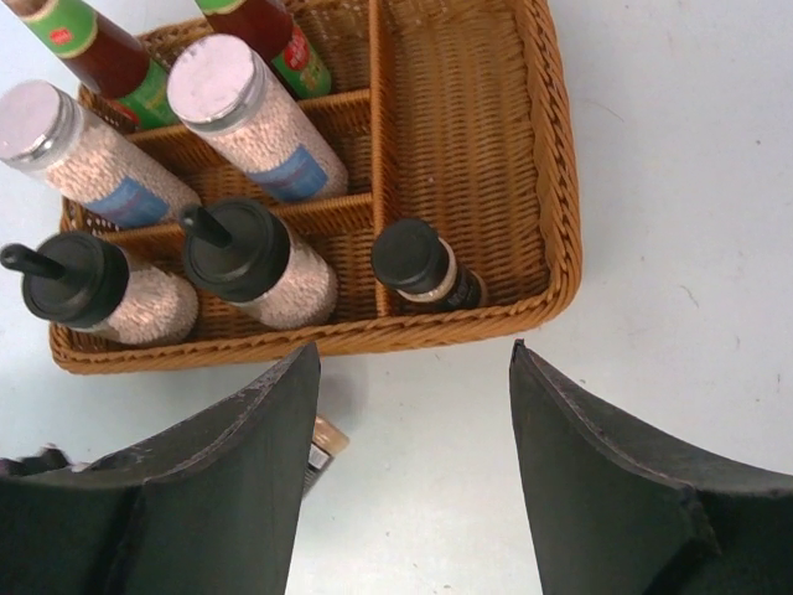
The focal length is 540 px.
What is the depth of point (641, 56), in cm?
40.9
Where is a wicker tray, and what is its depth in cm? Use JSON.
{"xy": [445, 118], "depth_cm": 42.8}
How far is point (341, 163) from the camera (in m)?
0.42
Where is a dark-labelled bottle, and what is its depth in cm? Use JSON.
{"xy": [102, 52], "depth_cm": 37.7}
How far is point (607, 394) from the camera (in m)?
0.36
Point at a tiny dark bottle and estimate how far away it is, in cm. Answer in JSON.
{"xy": [419, 269], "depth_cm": 28.6}
